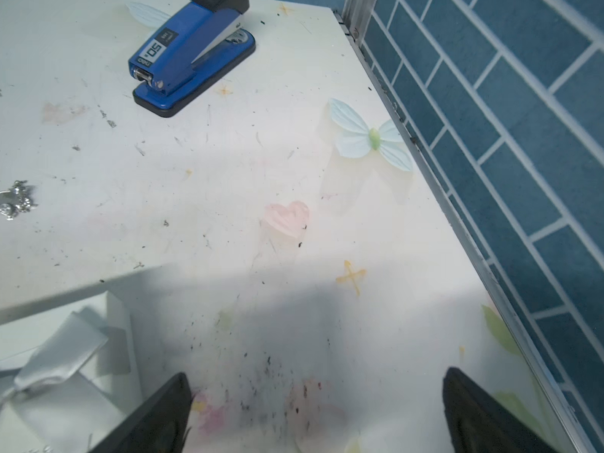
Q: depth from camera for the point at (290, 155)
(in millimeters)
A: Estimated at 250 mm.
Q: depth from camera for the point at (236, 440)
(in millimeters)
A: Estimated at 138 mm.
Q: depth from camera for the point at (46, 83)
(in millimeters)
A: Estimated at 233 mm.
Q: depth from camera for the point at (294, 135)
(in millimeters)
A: Estimated at 264 mm.
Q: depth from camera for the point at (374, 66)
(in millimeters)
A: Estimated at 449 mm.
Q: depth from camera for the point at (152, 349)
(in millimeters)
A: Estimated at 150 mm.
